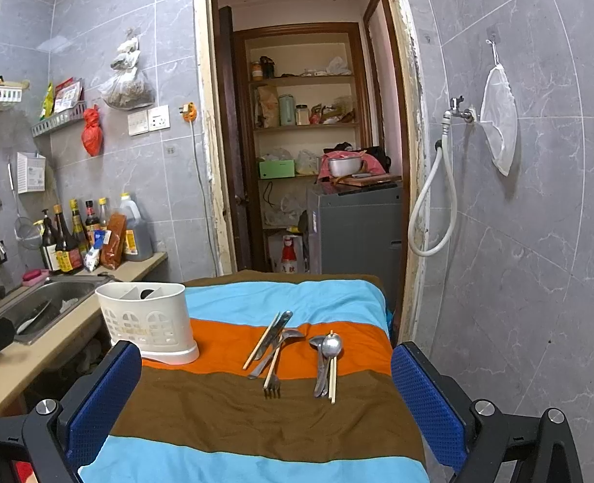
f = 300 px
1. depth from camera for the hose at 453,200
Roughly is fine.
approximately 34 inches
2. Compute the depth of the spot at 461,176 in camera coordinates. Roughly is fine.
approximately 35 inches
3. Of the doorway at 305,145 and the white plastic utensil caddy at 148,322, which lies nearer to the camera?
the white plastic utensil caddy
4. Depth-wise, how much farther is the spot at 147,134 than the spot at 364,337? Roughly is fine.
approximately 16 inches
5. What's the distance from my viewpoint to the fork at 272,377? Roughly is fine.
approximately 16 inches
